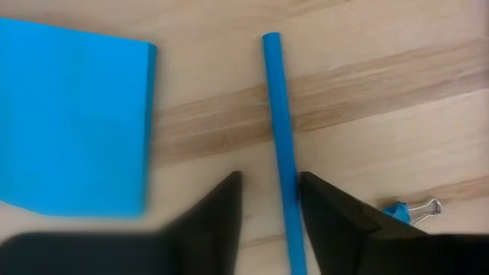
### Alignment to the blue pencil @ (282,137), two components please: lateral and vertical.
Shift it 0.4cm to the right and 2.0cm up.

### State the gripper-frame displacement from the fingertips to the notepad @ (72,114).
8.0cm to the left, 3.0cm up and 0.0cm back, relative to the hand.

